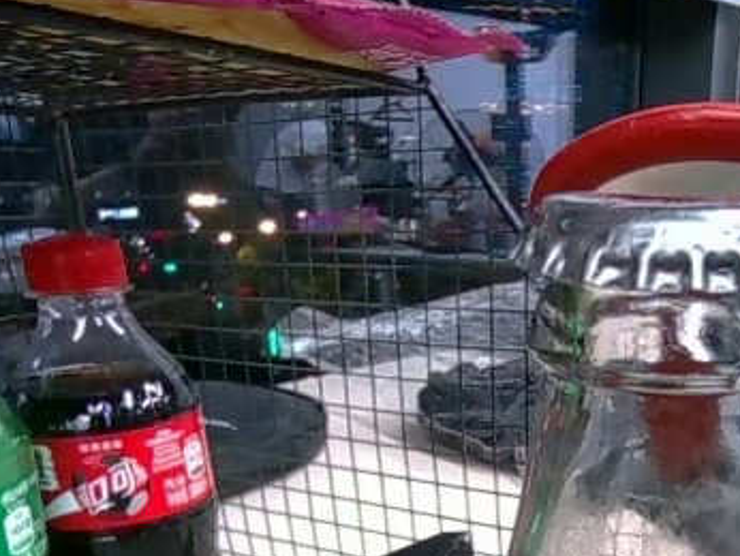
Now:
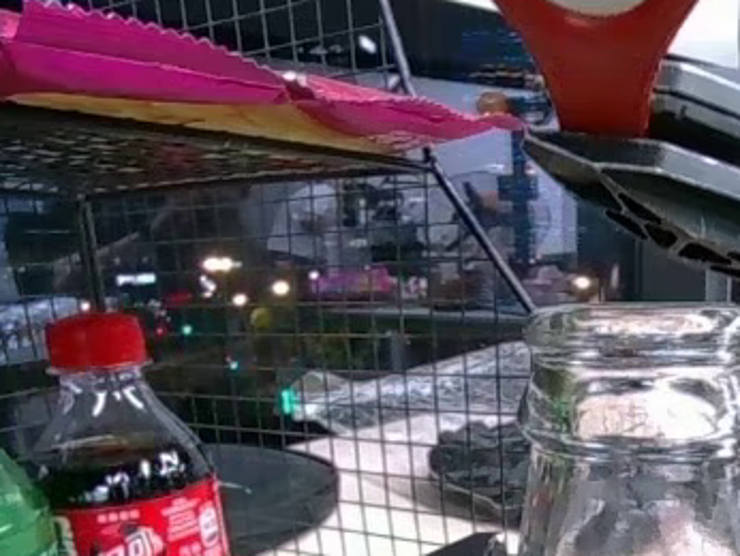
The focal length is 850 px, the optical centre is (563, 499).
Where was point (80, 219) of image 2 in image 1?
[57, 137]
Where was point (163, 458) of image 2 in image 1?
[147, 388]
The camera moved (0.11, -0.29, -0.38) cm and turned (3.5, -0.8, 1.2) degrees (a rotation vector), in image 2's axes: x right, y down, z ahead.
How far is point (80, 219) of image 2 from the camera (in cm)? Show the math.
In image 1: (57, 137)
Lens distortion: small
Without the rotation = (57, 137) rotated by (-3.5, 0.8, -1.2) degrees = (78, 210)
Parallax in y = 210 - 219 = -9 px, too small to triangulate
Depth by eye ≈ 35.4 cm
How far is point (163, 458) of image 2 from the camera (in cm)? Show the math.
In image 1: (147, 388)
Lens distortion: small
Without the rotation = (147, 388) rotated by (-3.5, 0.8, -1.2) degrees = (162, 449)
Parallax in y = 449 - 458 = -9 px, too small to triangulate
Depth by eye ≈ 28.6 cm
